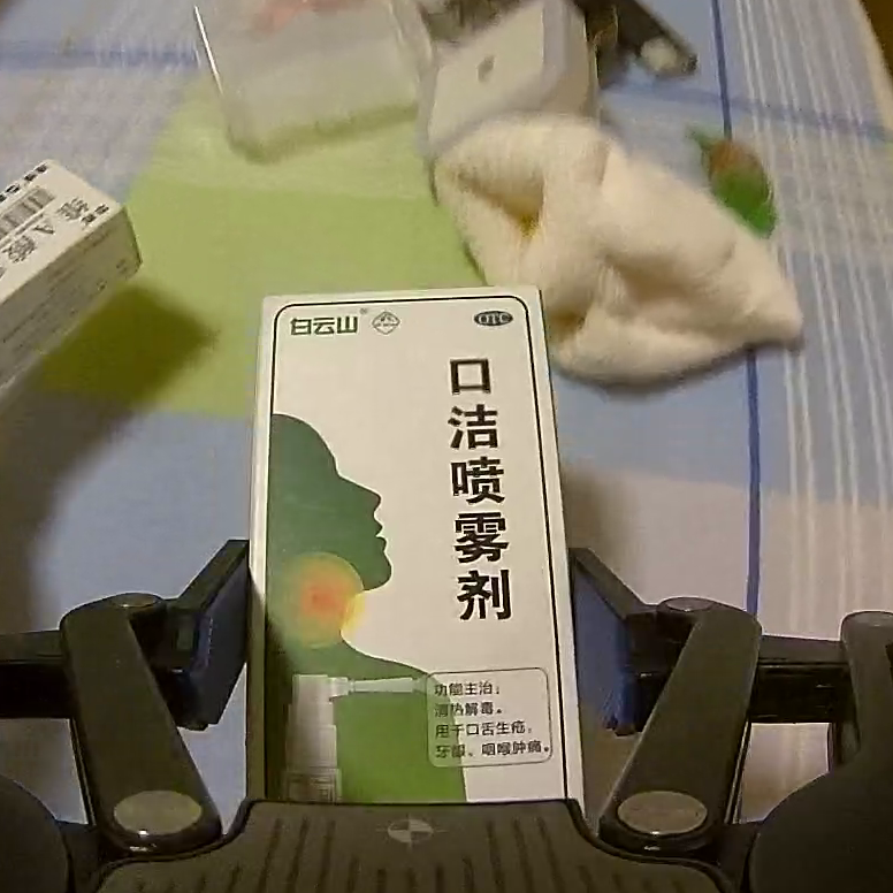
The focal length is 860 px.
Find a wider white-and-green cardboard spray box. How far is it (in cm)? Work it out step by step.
Location: (412, 531)
Edges: (250, 555), (565, 542)
Size in the image = √((565 − 250)² + (555 − 542)²) = 315 px
Physical size ≈ 4.9 cm
Depth = focal length × physical size / size in the image = 860 × 4.9 / 315 = 13.4 cm
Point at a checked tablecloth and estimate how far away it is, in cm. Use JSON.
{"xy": [815, 462], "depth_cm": 24.0}
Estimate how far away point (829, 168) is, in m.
0.31
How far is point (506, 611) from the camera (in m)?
0.12
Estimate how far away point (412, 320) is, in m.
0.15
